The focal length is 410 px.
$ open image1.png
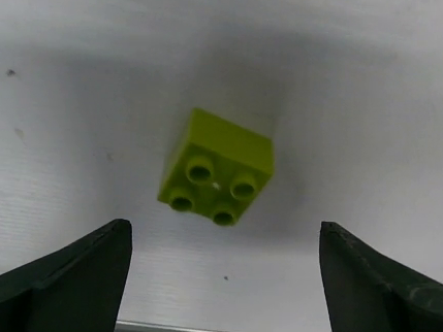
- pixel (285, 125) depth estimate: 146 millimeters
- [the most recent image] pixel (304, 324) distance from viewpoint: 241 millimeters
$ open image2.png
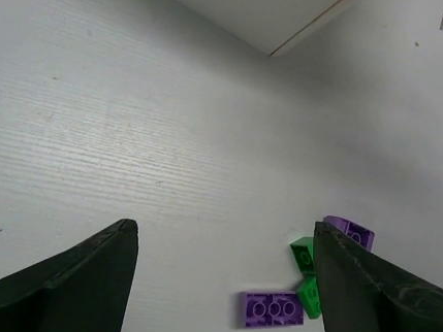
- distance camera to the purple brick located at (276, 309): 374 millimeters
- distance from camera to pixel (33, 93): 341 millimeters
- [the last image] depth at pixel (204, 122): 395 millimeters
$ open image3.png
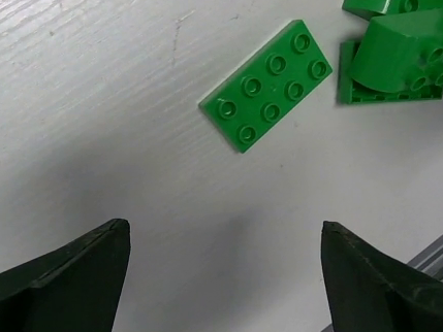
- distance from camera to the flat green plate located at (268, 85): 196 millimeters
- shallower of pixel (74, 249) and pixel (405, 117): Pixel (74, 249)
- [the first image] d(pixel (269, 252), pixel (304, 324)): 76 millimeters
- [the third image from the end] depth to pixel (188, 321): 245 millimeters
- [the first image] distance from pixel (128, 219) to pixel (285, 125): 84 millimeters
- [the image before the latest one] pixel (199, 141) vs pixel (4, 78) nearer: Pixel (4, 78)
